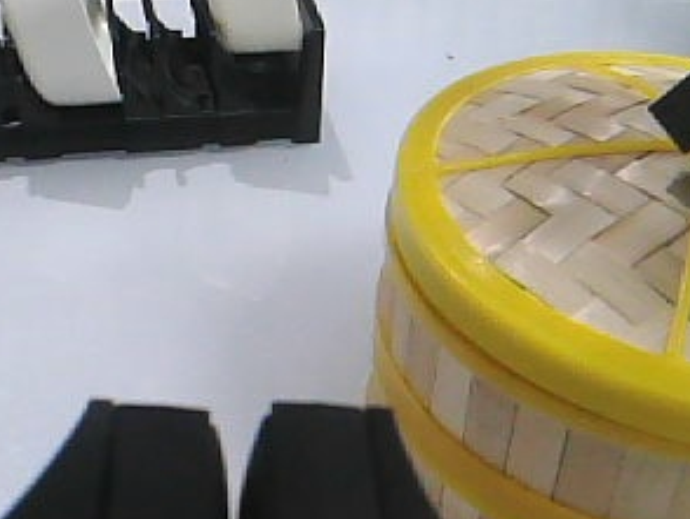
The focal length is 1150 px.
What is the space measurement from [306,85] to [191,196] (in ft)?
0.325

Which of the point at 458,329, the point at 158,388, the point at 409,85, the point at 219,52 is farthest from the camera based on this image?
the point at 409,85

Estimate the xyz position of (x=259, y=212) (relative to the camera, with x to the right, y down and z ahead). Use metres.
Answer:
(-0.049, -0.027, 0.650)

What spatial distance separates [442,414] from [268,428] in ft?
1.033

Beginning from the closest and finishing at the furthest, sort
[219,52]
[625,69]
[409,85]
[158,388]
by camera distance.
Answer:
[625,69], [158,388], [219,52], [409,85]

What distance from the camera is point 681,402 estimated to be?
350 mm

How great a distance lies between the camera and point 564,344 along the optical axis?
363 millimetres

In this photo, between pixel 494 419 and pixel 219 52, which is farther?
pixel 219 52

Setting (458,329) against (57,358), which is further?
(57,358)

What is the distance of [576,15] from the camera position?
0.872m

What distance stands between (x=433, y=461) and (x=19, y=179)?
34.0 cm

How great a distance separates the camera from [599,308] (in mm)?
371

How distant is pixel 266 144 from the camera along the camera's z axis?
2.322 ft

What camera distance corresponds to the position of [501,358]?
0.380 meters

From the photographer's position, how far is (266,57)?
0.700 metres

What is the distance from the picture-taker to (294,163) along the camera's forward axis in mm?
691

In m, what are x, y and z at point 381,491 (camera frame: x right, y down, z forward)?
(0.003, 0.020, 0.100)

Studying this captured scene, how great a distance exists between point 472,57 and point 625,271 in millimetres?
453

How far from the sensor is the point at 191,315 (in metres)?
0.576

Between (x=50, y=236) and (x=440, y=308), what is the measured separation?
0.971ft

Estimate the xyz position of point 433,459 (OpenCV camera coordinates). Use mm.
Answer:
(32, 74, 432)

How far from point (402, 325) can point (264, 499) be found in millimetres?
334

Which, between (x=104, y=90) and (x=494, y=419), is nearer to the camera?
(x=494, y=419)
